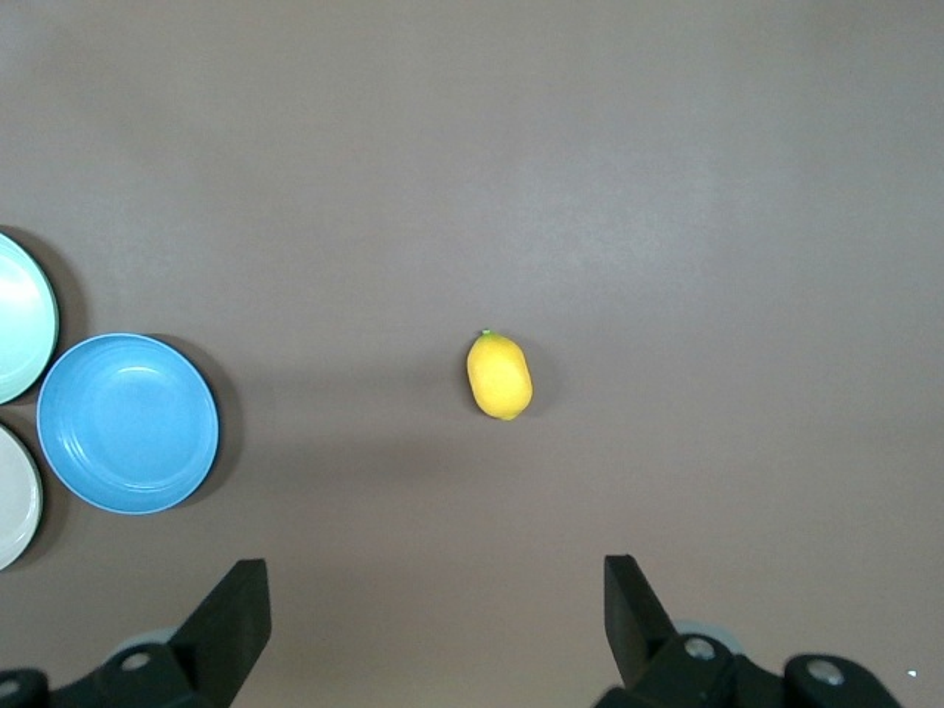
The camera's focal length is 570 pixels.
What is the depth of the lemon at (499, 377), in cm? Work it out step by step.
True span ≈ 9.0 cm
Edge pixels: (488, 331), (510, 420)
Span in the image = sqrt((510 - 488)^2 + (420 - 331)^2) = 92 px
Depth = focal length * true span / span in the image = 570 * 9.0 / 92 = 55.8 cm
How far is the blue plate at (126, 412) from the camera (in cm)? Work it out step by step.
True span ≈ 19.5 cm
Edge pixels: (37, 424), (217, 424)
Span in the image = 217 - 37 = 180 px
Depth = focal length * true span / span in the image = 570 * 19.5 / 180 = 61.8 cm
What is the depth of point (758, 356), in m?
0.59
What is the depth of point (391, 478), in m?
0.62
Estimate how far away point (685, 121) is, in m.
0.57
